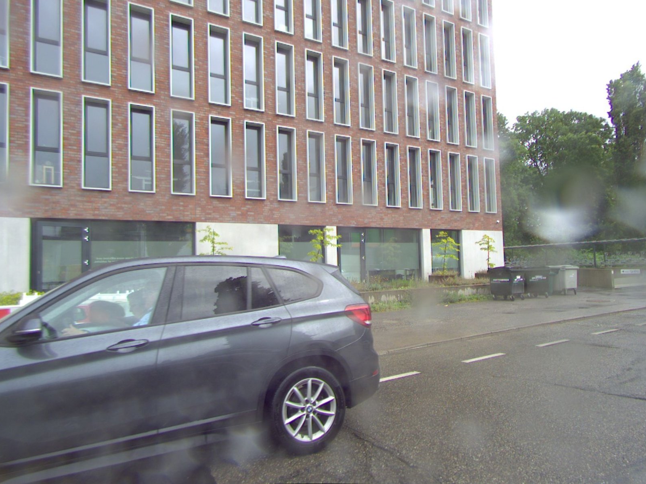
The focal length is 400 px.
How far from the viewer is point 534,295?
16772 mm

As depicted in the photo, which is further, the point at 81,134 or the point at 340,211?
the point at 340,211

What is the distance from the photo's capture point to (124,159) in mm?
13370

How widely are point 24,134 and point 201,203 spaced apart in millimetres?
5551

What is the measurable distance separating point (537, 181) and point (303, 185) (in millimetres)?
49817

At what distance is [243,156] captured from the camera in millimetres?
15310

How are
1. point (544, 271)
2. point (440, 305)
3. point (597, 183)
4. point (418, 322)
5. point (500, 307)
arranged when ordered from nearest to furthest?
point (418, 322), point (500, 307), point (440, 305), point (544, 271), point (597, 183)

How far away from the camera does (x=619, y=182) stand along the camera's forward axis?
189 feet

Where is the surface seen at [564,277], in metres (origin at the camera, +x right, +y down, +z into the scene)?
(11.04, 1.56, 18.18)

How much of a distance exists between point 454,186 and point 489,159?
3174 millimetres

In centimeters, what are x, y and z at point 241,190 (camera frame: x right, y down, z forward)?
(-312, -190, 1529)

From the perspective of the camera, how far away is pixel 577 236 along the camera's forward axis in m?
50.7

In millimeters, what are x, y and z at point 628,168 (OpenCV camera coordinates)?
(42089, -9706, 54899)

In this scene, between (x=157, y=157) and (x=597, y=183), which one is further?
(x=597, y=183)

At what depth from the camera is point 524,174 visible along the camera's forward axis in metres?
54.1

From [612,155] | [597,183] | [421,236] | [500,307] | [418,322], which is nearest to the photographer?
[418,322]

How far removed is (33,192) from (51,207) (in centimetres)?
65

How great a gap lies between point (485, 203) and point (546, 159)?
4037cm

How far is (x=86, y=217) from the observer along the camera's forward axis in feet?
42.4

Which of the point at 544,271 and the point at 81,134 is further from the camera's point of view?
the point at 544,271

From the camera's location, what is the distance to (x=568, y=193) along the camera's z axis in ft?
177

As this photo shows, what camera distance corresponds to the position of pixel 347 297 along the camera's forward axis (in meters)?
3.60

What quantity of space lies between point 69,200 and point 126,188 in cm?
167
